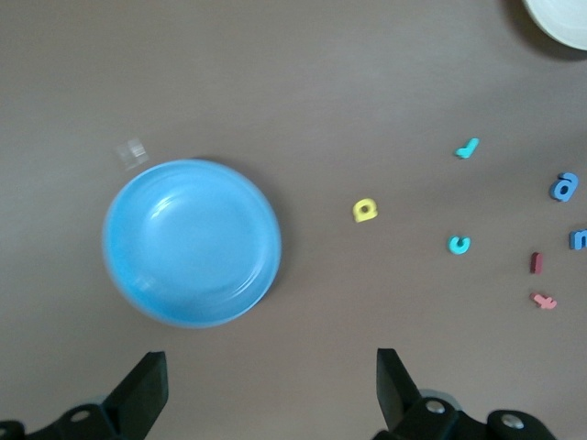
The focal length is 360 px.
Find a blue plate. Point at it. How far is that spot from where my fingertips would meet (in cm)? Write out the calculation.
Where the fingertips would meet: pixel (274, 358), depth ≈ 16.4 cm
Blue plate: pixel (193, 238), depth ≈ 42.2 cm
Forward = object depth - fingertip depth = 42.2 - 16.4 = 25.8 cm
Right of the fingertips ≈ -11.2 cm
Down from the fingertips ≈ -4.5 cm
Total distance = √(forward² + right² + down²) = √(25.8² + (-11.2)² + (-4.5)²) = 28.5 cm
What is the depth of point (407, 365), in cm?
48.3
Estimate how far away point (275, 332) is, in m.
0.461
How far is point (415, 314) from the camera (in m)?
0.466
